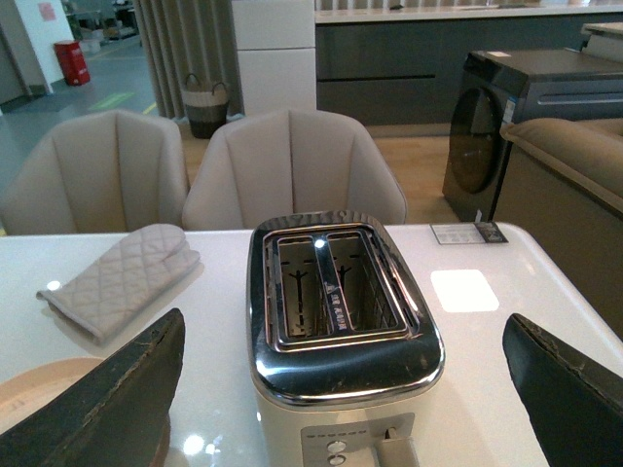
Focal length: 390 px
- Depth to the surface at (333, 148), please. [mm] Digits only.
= 910
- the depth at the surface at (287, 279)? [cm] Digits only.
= 44.6
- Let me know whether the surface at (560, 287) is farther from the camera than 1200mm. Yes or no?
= No
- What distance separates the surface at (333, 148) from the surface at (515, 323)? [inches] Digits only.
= 33.3
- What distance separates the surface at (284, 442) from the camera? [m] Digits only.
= 0.290
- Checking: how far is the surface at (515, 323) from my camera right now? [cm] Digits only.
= 9.6
